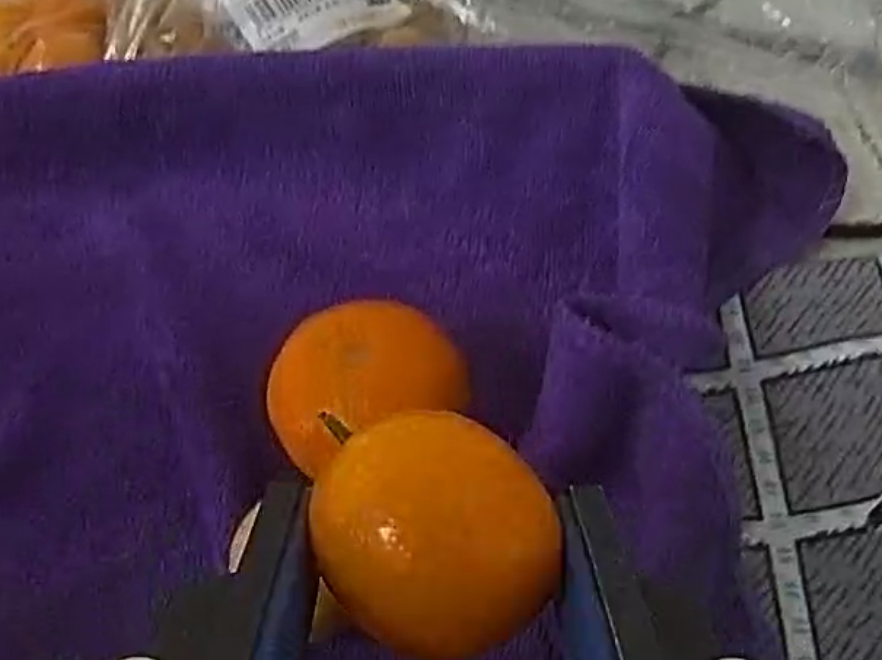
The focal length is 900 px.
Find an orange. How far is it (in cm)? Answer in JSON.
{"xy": [436, 542], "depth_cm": 10.0}
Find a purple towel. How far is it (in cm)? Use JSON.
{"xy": [32, 299], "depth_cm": 22.9}
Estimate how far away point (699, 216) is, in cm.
18.6
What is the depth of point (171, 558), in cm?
17.1
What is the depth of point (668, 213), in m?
0.184
